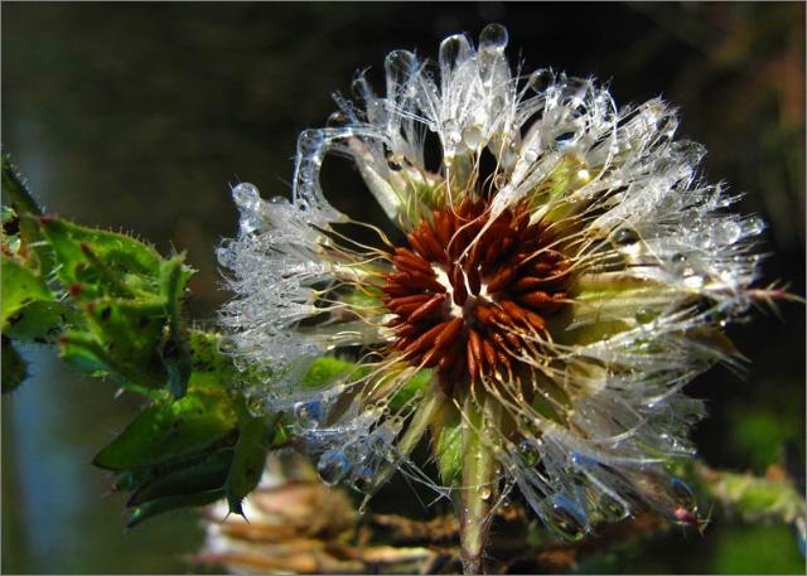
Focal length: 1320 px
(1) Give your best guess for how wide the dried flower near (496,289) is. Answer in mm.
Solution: 26
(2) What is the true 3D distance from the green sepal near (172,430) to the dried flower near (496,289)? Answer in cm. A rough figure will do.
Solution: 2
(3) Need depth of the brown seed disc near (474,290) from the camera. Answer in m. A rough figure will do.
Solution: 0.07
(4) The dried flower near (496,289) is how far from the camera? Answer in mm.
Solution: 66
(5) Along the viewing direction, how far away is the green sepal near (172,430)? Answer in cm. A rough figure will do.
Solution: 6
